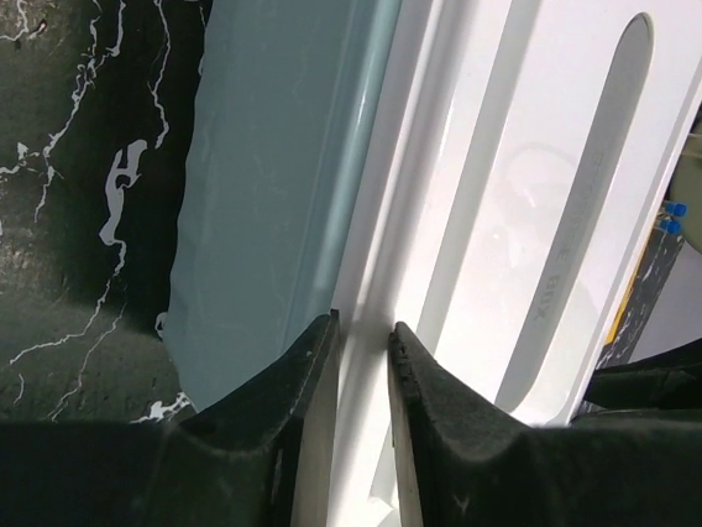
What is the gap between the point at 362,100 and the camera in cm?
13.7

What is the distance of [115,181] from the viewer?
246mm

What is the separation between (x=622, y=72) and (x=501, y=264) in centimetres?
9.1

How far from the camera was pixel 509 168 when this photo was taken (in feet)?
0.55

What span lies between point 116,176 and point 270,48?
0.355 ft

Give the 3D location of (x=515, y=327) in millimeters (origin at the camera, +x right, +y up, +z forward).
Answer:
(67, -26, 214)

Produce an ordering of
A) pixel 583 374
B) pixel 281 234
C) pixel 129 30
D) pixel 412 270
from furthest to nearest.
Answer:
pixel 583 374
pixel 129 30
pixel 281 234
pixel 412 270

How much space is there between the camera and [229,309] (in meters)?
0.21

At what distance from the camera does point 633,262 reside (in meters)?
0.26

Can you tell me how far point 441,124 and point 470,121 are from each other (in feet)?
0.04

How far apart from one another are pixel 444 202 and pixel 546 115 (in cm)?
5.3

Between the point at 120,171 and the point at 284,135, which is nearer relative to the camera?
the point at 284,135

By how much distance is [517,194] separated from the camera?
0.18 meters

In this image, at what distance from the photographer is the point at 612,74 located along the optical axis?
0.20 m

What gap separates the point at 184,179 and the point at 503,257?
0.534ft

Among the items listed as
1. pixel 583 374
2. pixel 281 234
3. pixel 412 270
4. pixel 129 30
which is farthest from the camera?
pixel 583 374

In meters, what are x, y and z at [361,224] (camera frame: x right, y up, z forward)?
(0.003, 0.011, 0.146)

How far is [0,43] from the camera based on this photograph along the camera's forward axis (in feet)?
0.66

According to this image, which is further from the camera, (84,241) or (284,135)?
(84,241)

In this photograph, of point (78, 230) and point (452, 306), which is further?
point (78, 230)

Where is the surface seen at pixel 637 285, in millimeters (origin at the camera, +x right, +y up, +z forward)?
(426, -32, 778)

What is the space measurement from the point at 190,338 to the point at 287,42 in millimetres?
145

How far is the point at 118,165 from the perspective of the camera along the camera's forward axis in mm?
244
